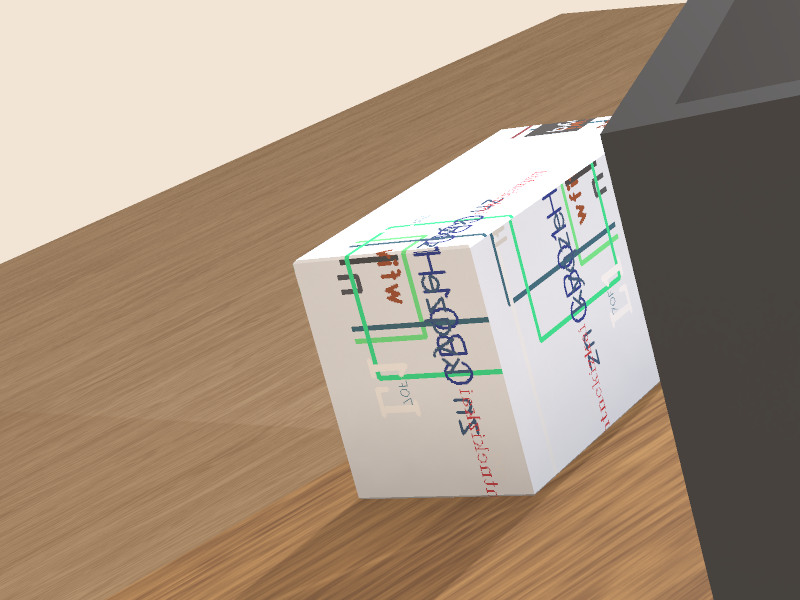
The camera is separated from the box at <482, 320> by 26.8 inches.
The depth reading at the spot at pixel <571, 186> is 28.4 inches.
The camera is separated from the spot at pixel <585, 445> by 28.3 inches.
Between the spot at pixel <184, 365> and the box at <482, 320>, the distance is 150.2 inches.
